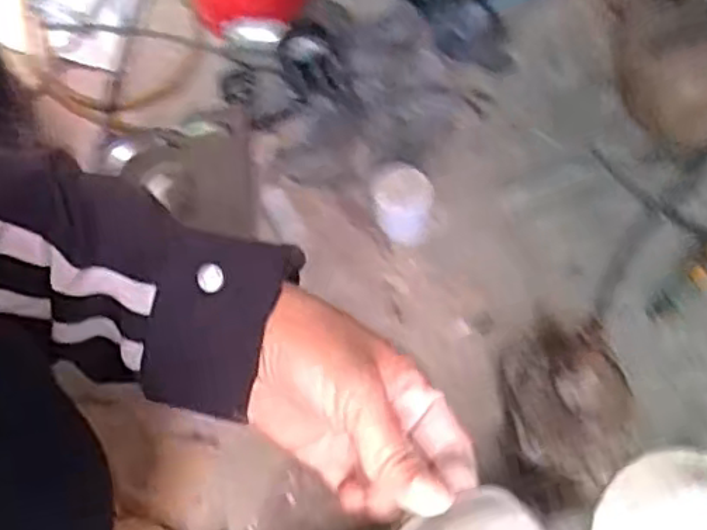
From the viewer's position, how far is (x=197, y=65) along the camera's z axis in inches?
30.93

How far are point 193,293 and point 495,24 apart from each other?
569 millimetres

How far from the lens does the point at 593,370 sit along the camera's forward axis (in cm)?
52.6

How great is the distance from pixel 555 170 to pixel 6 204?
0.495 meters

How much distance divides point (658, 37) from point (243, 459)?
0.503m

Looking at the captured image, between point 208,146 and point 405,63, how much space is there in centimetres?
20.6

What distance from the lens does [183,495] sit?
57.6cm

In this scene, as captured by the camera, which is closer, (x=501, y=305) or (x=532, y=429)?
(x=532, y=429)

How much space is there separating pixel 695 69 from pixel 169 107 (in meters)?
0.491

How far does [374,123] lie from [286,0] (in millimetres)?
160

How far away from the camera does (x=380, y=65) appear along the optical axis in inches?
30.34

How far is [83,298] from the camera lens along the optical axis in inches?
12.76

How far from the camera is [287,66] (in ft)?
2.386

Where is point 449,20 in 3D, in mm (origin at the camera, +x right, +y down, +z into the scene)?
(96, -246, 789)

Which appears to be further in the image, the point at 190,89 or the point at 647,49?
the point at 190,89

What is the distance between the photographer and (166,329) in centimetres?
32.4

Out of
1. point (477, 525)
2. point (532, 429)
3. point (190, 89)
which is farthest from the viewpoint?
point (190, 89)

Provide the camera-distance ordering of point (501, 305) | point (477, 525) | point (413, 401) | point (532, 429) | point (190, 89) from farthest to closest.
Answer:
point (190, 89) > point (501, 305) > point (532, 429) > point (413, 401) > point (477, 525)

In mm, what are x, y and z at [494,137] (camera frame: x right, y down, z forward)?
(128, -116, 713)

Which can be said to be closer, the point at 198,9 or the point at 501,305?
the point at 501,305

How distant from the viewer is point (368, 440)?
1.038 feet

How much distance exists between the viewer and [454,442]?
0.339 meters

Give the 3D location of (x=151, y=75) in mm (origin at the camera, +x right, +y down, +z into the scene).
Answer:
(-203, -190, 793)
